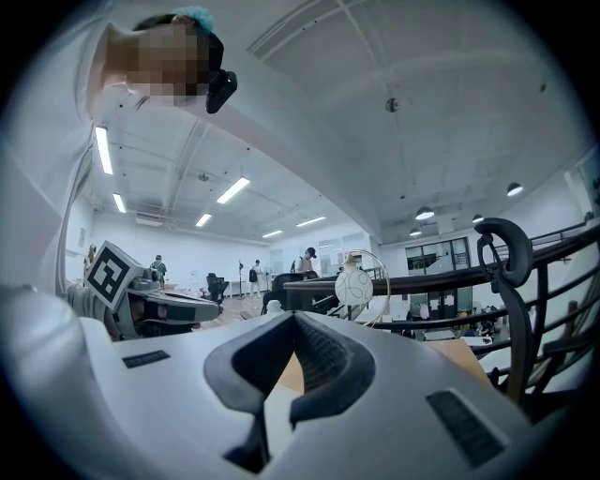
Pick the farther one: the point at (292,233) or the point at (382,207).
A) the point at (292,233)
B) the point at (382,207)

A)

In the actual world, the point at (293,178) is how far from the point at (370,135)?
A) 2.10 m
B) 4.60 m

A)

Which is farther from the spot the photo was taken from, the point at (293,178) or the point at (346,159)?
A) the point at (346,159)
B) the point at (293,178)

B)

The point at (257,171) — depth?
A) 3.19 m
B) 2.04 m

A)

Where along the depth axis is the point at (370,135), counting from the camera?
A) 1.06 m
B) 4.13 m
C) 2.09 m
D) 0.54 m

C)

please estimate depth for the point at (390,149)
A) 1.08 m
B) 2.33 m

B)

